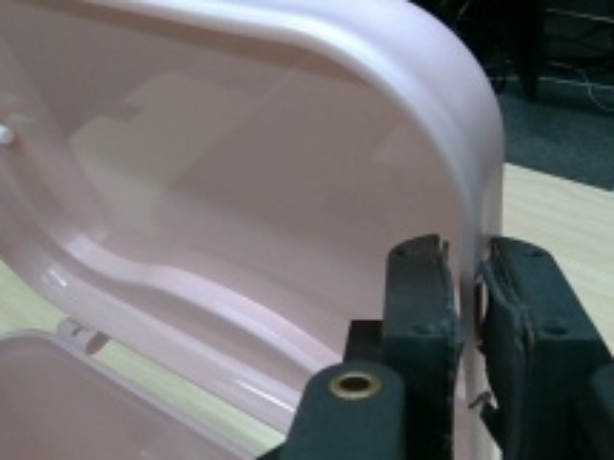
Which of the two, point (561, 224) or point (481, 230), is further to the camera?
point (561, 224)

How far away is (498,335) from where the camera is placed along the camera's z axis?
0.085 m

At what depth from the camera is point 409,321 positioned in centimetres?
7.8

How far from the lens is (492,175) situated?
0.325 feet

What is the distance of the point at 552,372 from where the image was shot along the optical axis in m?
0.071

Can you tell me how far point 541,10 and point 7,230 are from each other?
1569 millimetres

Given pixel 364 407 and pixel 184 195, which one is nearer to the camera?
pixel 364 407

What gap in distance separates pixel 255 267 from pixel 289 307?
0.017 metres

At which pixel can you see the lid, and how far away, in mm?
[204,150], 185 mm

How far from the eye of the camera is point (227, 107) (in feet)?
0.551

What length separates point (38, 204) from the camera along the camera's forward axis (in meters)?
0.240

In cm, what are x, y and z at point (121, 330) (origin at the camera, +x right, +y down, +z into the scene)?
(-7.0, 3.9, 25.3)

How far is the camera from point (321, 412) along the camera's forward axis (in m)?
0.066

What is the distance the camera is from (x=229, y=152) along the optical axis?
0.585 feet

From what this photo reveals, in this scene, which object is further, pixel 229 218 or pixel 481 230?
pixel 229 218

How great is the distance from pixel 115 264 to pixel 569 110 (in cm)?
178.6

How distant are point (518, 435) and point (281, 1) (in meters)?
0.070

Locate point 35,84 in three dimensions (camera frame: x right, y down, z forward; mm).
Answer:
(-82, -45, 208)
